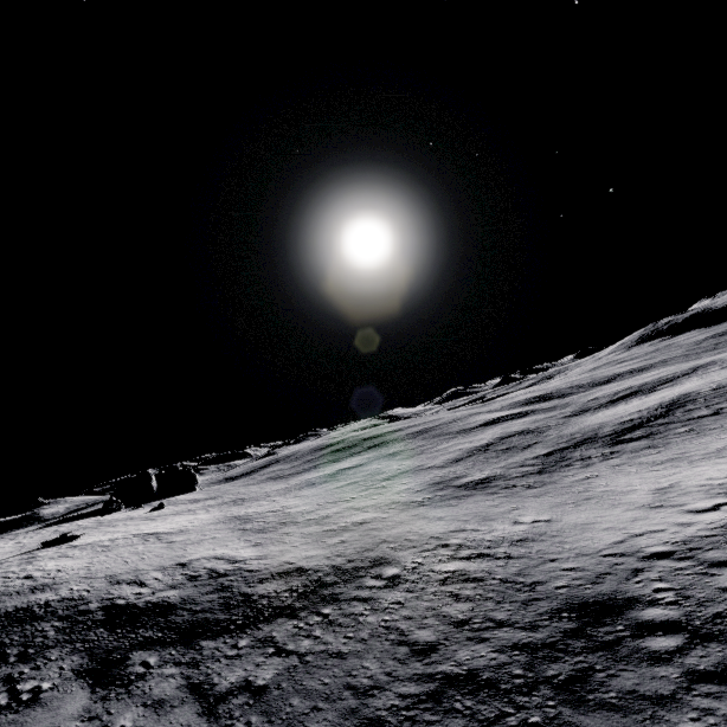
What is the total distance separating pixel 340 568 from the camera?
77.2 ft

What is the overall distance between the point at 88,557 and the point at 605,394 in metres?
70.6

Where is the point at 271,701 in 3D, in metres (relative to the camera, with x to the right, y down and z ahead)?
(-3.38, 12.57, 13.86)

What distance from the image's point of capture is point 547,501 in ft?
83.0

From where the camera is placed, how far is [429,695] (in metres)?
12.2

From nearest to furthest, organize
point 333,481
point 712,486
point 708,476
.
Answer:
point 712,486 → point 708,476 → point 333,481

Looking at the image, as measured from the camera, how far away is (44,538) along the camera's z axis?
49.0m

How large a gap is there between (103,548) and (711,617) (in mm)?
44948

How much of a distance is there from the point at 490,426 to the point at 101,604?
5920cm

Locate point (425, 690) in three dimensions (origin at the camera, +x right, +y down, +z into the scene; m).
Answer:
(2.08, 10.93, 12.40)

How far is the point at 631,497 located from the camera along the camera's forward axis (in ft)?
71.6

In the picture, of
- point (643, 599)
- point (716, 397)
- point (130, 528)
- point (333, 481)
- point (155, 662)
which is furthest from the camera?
point (333, 481)

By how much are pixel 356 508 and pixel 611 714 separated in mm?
28524

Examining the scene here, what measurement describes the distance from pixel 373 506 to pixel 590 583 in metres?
23.0

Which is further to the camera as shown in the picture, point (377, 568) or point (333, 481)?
point (333, 481)

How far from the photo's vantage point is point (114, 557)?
32.8 m

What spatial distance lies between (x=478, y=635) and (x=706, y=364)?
204 feet

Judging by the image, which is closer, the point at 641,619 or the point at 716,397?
the point at 641,619

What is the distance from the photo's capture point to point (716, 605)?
11.8 m

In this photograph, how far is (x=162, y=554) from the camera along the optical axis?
32.3 meters

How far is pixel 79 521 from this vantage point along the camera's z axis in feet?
202

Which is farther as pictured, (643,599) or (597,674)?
(643,599)

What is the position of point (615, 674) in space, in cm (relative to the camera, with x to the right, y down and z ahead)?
(726, 901, 1071)
